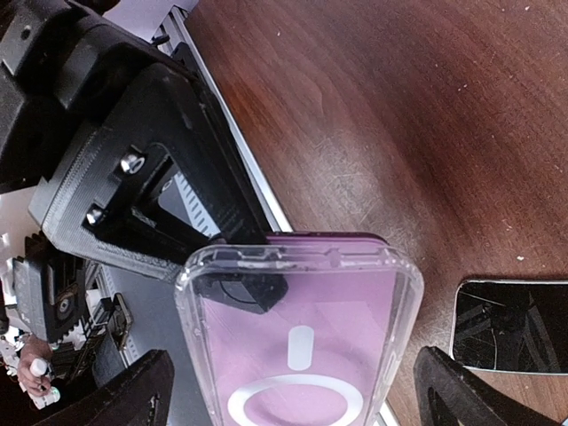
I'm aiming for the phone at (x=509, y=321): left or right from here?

right

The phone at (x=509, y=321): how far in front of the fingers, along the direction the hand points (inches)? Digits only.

2.3

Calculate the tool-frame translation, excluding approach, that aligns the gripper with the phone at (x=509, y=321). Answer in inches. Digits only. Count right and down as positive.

6.2, 2.0

